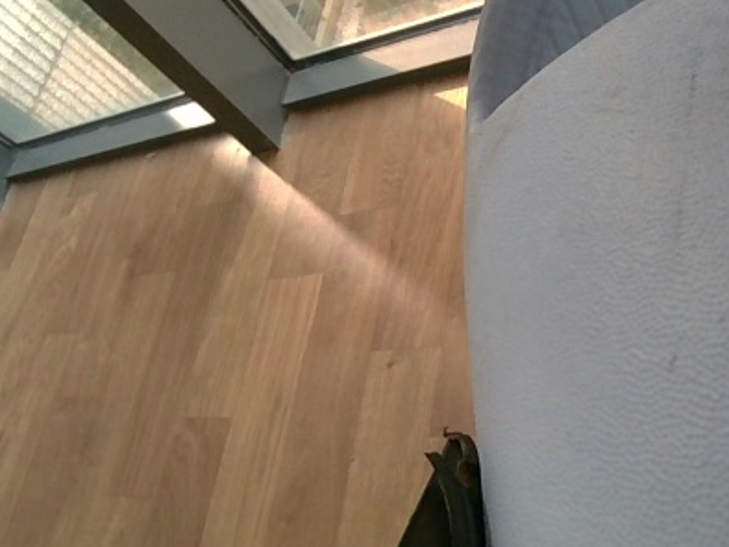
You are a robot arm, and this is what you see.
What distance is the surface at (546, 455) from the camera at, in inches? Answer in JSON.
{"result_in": 2.8}

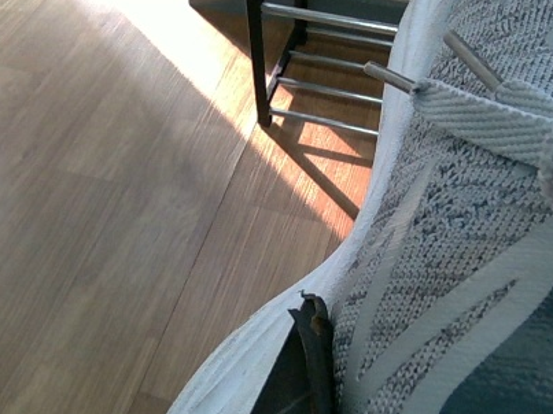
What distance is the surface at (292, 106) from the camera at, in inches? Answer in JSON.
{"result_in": 30.7}

